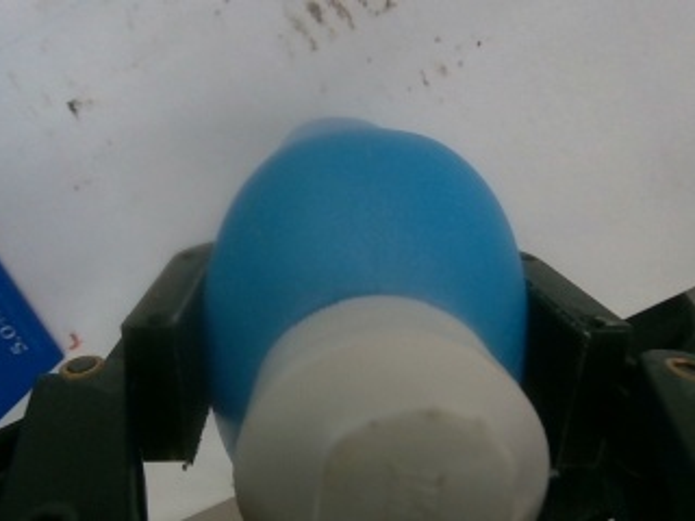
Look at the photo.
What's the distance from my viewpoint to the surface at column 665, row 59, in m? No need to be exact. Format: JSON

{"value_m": 0.26}

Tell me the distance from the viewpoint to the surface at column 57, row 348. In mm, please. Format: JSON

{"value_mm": 265}

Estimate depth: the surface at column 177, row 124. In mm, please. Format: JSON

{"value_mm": 244}

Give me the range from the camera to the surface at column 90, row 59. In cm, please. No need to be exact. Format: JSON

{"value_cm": 23}

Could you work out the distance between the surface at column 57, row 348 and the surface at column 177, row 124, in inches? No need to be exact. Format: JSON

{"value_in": 6}

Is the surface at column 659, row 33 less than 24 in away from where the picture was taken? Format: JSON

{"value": true}

